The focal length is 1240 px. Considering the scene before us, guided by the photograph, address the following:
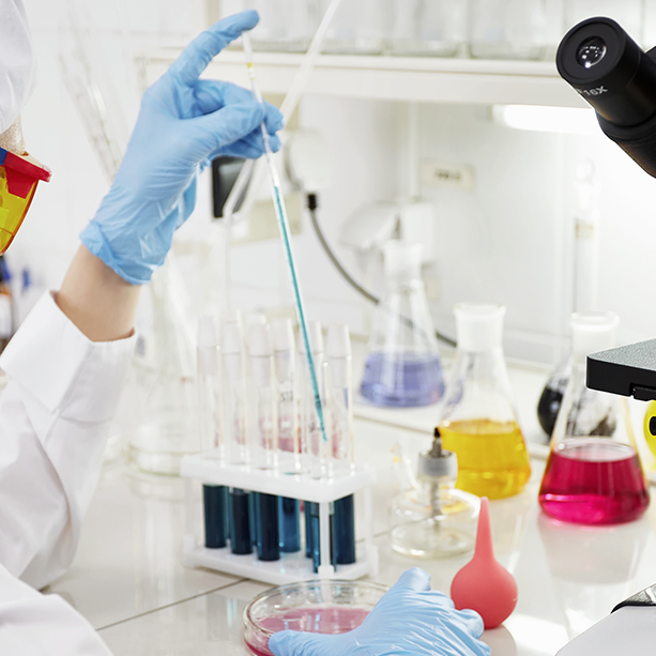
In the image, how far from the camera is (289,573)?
138cm

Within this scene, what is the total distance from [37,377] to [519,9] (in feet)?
2.80

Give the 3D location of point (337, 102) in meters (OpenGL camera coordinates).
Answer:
(0.02, 0.42, -2.34)

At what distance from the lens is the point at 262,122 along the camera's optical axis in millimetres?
1439

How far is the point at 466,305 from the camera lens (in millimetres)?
1670

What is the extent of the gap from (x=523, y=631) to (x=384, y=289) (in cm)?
84

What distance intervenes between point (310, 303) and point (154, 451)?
88 centimetres

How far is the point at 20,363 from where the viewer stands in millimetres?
1405

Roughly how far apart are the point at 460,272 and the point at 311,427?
2.93ft

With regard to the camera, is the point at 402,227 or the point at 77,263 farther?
the point at 402,227

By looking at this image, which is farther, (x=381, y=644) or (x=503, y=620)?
(x=503, y=620)

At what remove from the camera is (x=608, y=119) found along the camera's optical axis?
1.01m

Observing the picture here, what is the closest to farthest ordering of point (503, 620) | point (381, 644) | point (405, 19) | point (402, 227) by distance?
point (381, 644)
point (503, 620)
point (405, 19)
point (402, 227)

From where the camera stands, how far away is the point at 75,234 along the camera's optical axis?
3.15 metres

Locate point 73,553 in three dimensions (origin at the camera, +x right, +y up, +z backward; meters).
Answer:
(-0.29, -0.26, -1.42)

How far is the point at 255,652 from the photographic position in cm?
122

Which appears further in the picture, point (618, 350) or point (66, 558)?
point (66, 558)

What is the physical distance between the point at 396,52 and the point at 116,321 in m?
0.62

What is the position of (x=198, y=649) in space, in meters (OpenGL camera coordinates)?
(-0.13, -0.32, -1.24)

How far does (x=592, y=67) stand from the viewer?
941mm

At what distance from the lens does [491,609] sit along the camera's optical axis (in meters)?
1.25

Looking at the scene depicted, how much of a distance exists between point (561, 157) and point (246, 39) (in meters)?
0.66

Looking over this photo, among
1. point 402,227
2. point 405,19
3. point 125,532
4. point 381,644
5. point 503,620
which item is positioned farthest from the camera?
point 402,227
